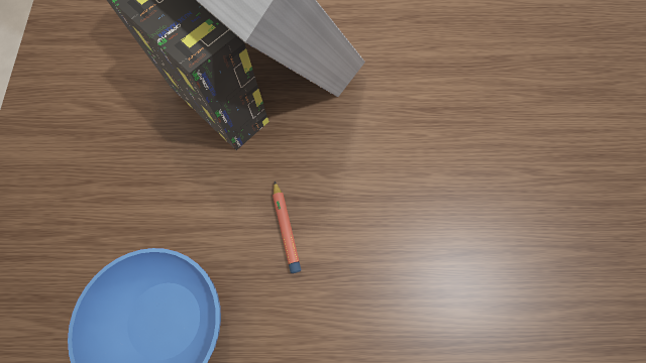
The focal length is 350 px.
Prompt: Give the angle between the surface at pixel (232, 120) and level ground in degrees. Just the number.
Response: 90

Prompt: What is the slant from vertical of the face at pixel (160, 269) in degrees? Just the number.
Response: 45

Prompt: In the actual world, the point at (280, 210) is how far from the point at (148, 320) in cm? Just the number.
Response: 14.5

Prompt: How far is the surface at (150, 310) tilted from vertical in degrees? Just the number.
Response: 90

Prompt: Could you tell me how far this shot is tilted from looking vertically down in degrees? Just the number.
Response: 18

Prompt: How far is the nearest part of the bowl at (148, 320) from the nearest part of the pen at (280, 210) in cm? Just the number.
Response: 6.3

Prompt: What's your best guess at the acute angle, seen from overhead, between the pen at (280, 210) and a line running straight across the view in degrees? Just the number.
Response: 75

